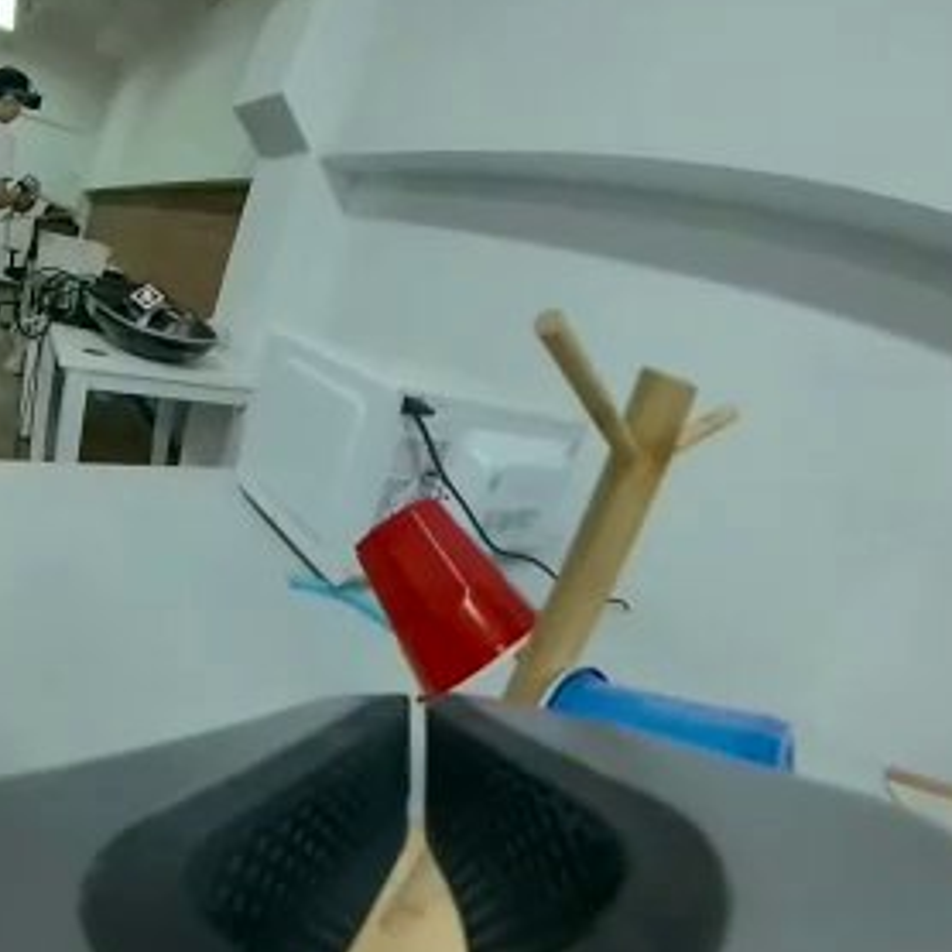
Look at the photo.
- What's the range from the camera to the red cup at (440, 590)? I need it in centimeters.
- Roughly 21.4 centimeters.
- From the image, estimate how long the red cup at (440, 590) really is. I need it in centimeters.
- Roughly 7.3 centimeters.
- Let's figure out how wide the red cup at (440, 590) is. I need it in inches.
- Roughly 2.0 inches.
